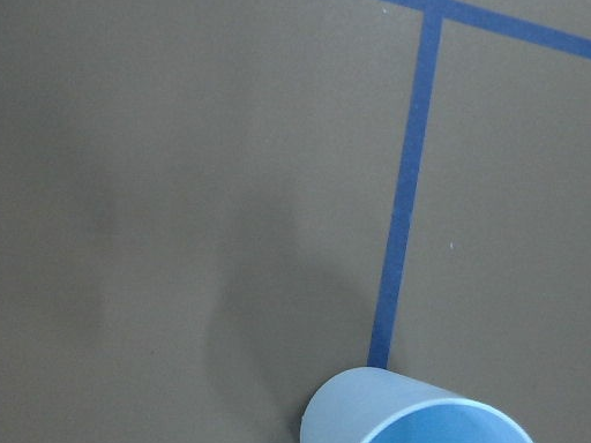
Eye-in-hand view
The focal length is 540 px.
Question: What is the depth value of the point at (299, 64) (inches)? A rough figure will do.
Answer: Depth: 10 in.

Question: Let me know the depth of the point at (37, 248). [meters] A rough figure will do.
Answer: 0.23 m, roughly.

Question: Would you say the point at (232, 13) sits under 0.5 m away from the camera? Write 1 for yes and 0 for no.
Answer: 1

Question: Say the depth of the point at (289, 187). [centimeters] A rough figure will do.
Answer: Close to 25 cm.

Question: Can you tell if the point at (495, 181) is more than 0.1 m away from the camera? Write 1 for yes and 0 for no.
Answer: 1

